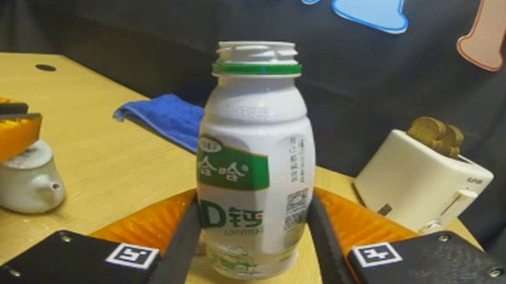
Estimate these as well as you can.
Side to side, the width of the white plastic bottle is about 2.1 in.
